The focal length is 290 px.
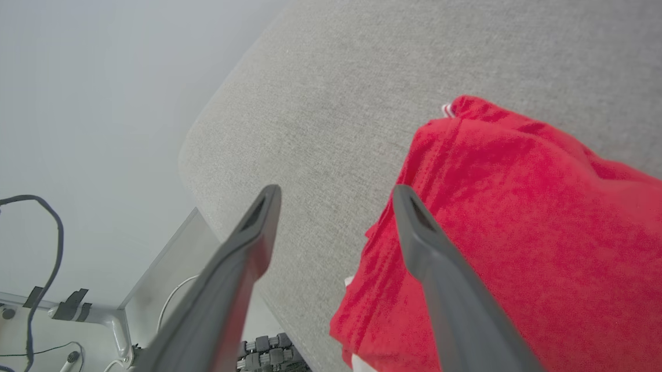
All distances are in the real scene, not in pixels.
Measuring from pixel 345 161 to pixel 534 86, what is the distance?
14.0 cm

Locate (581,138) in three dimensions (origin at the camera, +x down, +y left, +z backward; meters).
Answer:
(-0.025, -0.134, -0.146)

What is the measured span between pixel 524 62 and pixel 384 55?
12.2 cm

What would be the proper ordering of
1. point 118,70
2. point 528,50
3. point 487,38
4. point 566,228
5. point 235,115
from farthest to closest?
1. point 118,70
2. point 235,115
3. point 487,38
4. point 528,50
5. point 566,228

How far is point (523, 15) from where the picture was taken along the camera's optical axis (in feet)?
0.659

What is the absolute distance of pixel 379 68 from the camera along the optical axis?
0.853ft

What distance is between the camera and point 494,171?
125 millimetres

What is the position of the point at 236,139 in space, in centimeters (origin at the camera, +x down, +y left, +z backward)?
(-5.8, 12.0, -35.6)

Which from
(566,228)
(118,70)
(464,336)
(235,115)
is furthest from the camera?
(118,70)

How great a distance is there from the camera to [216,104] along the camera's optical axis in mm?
439

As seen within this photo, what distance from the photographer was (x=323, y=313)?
0.200 m

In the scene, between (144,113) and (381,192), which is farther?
(144,113)

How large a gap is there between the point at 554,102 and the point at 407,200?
0.446ft

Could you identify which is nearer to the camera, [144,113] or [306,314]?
[306,314]

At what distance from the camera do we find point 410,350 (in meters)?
0.130

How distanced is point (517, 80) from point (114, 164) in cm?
80.5

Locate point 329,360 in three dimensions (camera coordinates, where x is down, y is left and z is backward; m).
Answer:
(0.113, 0.001, -0.186)

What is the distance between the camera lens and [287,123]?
30.7 centimetres

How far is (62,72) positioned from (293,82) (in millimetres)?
513

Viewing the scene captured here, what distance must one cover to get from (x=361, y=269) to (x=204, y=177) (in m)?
0.282

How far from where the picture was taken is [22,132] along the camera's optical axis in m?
0.520

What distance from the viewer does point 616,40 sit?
0.157m

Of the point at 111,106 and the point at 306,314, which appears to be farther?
the point at 111,106
